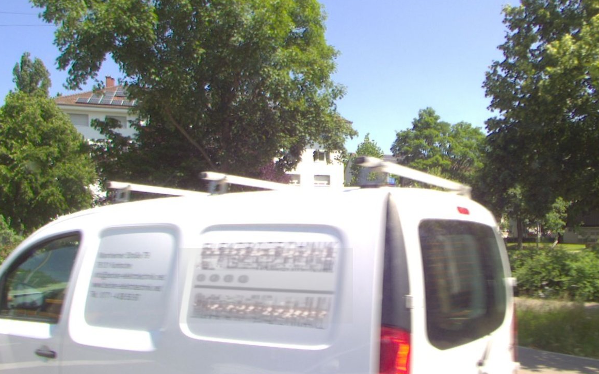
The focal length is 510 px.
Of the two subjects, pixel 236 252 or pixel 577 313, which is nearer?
pixel 236 252

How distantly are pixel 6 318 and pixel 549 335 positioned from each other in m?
5.67

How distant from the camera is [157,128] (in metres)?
18.4

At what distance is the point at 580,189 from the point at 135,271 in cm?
1354

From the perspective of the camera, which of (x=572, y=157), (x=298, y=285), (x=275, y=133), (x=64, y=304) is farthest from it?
(x=275, y=133)

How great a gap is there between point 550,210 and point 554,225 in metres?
58.4

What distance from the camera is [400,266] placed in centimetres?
188

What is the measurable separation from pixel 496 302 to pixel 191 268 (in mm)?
1490

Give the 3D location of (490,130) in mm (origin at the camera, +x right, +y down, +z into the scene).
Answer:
(5389, -1545, 14084)

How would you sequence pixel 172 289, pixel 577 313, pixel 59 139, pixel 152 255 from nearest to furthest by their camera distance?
pixel 172 289, pixel 152 255, pixel 577 313, pixel 59 139

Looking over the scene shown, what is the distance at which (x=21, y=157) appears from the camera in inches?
1215

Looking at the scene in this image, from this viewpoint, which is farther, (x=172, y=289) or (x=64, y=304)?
(x=64, y=304)

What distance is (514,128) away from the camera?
1415 centimetres

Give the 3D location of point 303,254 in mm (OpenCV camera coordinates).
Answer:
(19, 281, 2153)

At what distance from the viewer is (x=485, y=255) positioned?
7.88ft

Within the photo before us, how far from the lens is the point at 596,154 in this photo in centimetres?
1395

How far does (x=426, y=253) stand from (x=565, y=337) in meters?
5.15

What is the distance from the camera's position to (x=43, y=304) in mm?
3707

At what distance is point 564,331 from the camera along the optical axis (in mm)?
5940

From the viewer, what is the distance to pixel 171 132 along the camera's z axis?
18.0 metres

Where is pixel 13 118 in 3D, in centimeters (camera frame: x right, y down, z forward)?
(-1720, -382, 3288)

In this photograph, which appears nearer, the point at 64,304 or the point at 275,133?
the point at 64,304

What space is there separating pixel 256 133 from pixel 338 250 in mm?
15476
